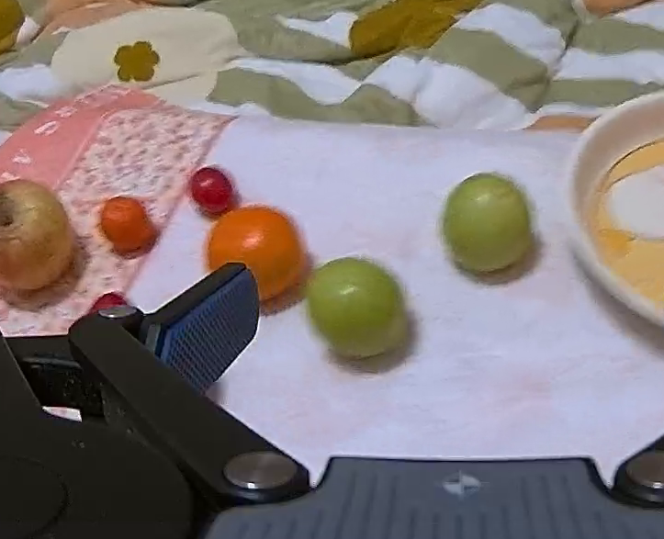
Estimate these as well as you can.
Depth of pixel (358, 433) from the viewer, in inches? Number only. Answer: 13.4
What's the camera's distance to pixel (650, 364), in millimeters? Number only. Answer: 329
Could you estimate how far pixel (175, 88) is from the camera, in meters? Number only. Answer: 0.871
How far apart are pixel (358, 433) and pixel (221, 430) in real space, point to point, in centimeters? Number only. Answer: 27.6
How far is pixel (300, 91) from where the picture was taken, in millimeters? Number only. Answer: 823
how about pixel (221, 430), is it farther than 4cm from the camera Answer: yes
